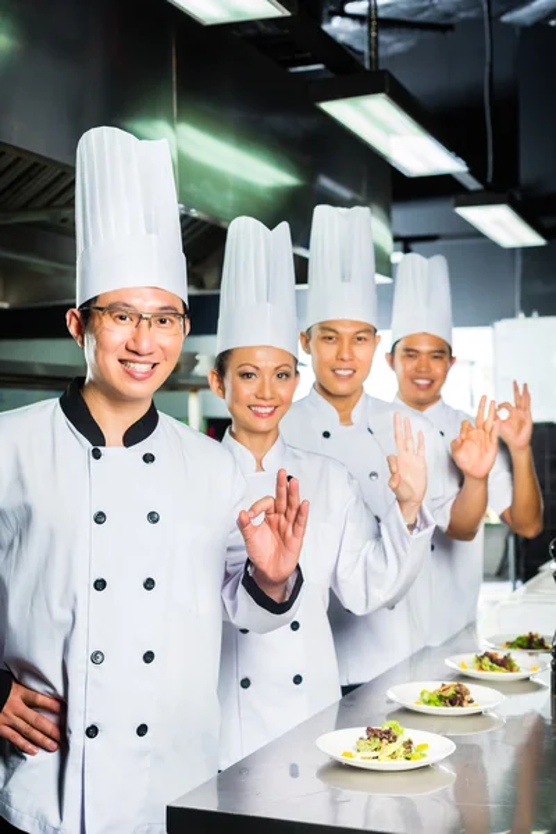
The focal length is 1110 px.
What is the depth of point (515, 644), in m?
2.93
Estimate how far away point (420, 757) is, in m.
1.94
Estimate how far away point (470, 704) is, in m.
2.31
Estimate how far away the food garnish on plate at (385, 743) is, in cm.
191.6
